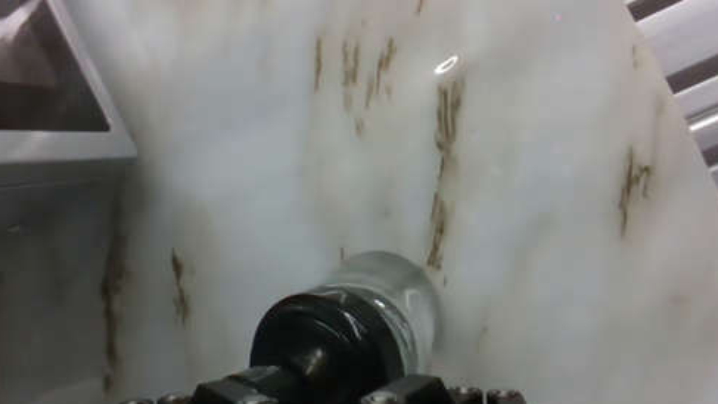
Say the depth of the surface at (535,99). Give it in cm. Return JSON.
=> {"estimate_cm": 33.9}
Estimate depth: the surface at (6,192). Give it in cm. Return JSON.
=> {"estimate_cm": 29.9}
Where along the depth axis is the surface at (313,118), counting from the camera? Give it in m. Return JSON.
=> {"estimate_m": 0.363}
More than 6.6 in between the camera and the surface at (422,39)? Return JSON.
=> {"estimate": true}
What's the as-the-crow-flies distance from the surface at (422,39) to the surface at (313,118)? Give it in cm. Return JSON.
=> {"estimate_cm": 7.2}
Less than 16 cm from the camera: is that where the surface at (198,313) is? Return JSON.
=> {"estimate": false}
